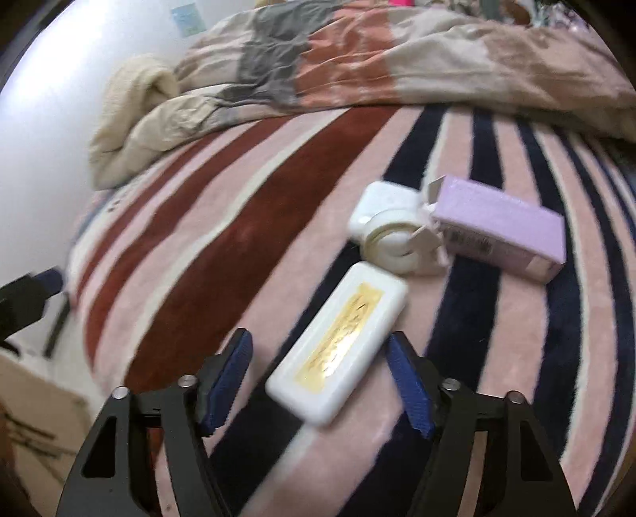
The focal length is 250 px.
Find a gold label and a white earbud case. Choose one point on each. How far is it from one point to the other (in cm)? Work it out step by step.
Gold label: at (338, 350), depth ≈ 10.6 cm
White earbud case: at (382, 199), depth ≈ 14.9 cm
Gap in the image plane ≈ 8.8 cm
Depth gap = 14.9 - 10.6 = 4.3 cm
Total distance = √(gap in the image plane² + depth gap²) = √(8.8² + 4.3²) = 9.8 cm
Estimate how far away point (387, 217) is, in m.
0.12
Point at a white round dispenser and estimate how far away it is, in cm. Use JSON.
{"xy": [398, 243], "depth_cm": 12.2}
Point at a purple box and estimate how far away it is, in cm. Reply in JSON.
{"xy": [501, 227], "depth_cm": 10.3}
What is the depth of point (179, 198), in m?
0.26
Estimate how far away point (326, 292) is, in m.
0.14
